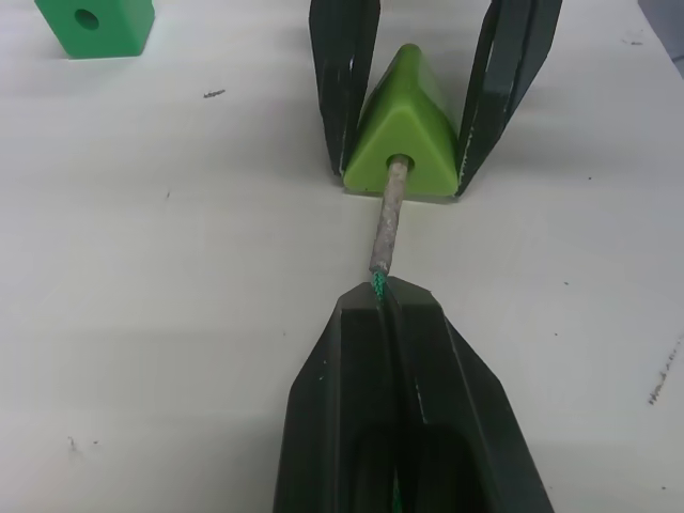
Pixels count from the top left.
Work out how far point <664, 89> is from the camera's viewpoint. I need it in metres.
0.141

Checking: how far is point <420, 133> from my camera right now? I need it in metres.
0.104

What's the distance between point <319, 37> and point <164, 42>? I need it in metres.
0.092

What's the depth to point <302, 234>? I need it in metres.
0.111

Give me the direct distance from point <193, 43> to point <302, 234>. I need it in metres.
0.104

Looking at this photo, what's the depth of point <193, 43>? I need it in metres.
0.163

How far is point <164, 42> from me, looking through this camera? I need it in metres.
0.164

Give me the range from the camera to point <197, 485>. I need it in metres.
0.080

